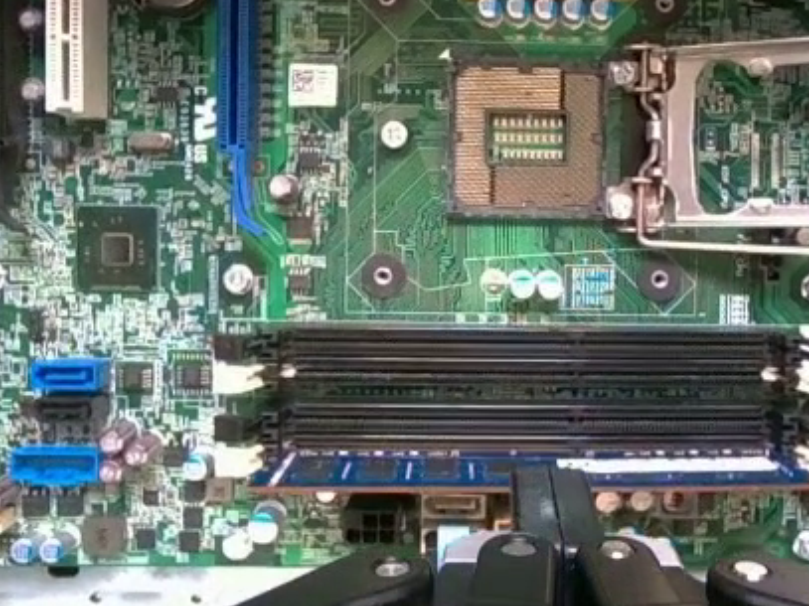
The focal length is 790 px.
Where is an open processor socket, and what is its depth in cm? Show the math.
Location: (531, 136)
Endpoints: (452, 142), (601, 142)
Size in pixels = 601 − 452 = 149 px
True size ≈ 4.0 cm
Depth = focal length × true size / size in pixels = 790 × 4.0 / 149 = 21.2 cm
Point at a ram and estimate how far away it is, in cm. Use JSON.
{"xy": [374, 465], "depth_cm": 19.8}
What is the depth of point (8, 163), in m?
0.200
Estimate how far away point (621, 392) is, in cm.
21.3
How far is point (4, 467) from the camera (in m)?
0.213
